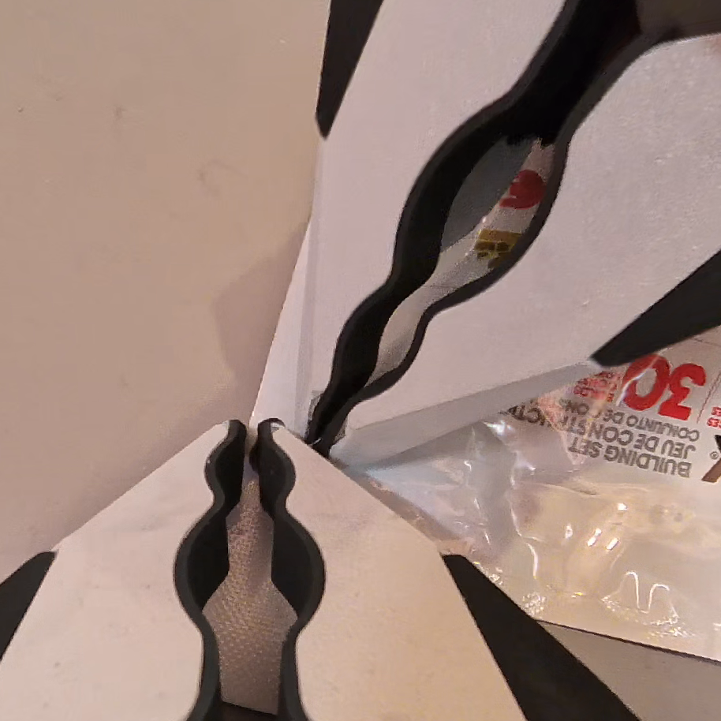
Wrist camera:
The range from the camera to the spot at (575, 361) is 10.5cm.
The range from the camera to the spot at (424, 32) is 10.6cm.
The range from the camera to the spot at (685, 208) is 9.5cm.
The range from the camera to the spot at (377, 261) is 11.6cm.
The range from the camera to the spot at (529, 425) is 16.1cm.
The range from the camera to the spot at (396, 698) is 6.8cm.
